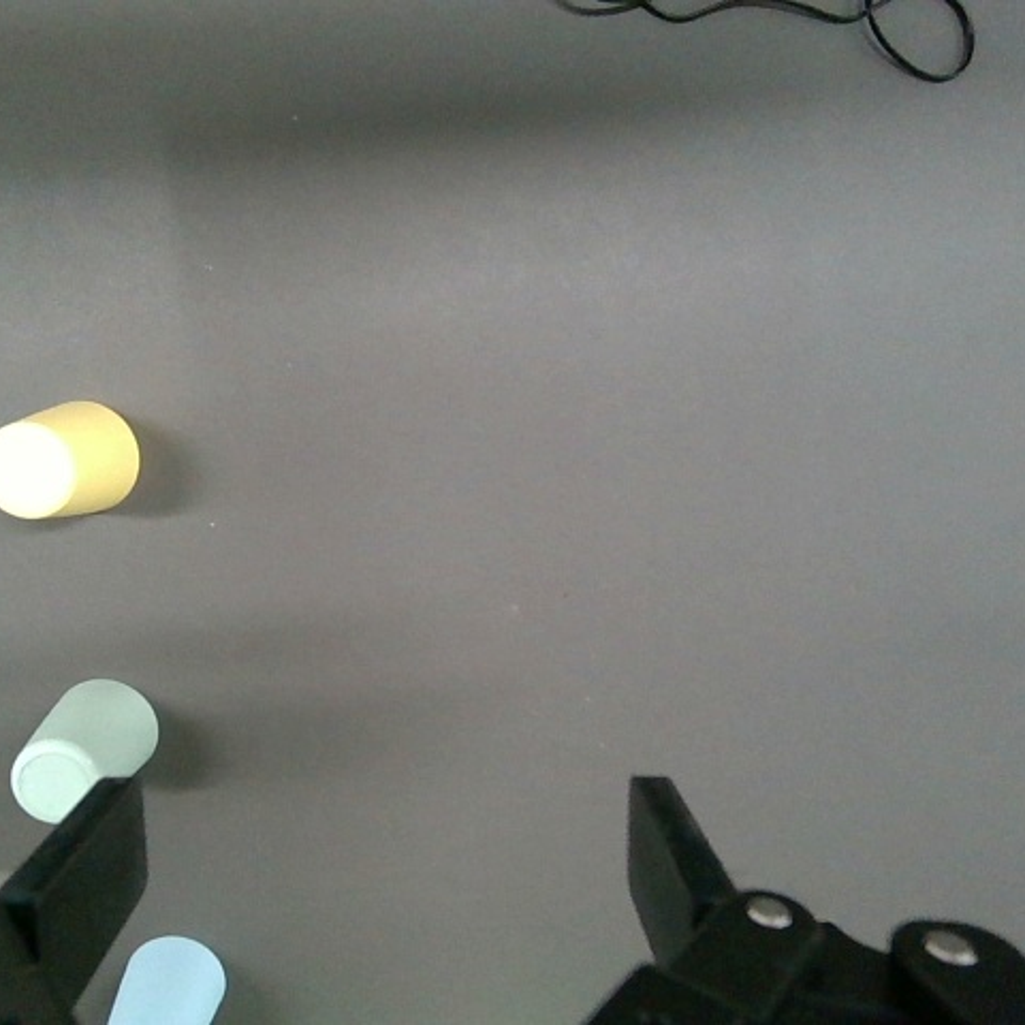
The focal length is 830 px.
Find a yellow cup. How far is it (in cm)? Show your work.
Pixel: (65, 460)
Endpoints: (51, 409), (66, 514)
Apparent size = sqrt((66 - 51)^2 + (514 - 409)^2) = 106 px
True size ≈ 6.6 cm
Depth = focal length * true size / apparent size = 830 * 6.6 / 106 = 51.7 cm
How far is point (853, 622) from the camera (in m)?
0.59
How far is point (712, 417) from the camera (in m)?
0.56
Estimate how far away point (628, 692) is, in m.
0.59
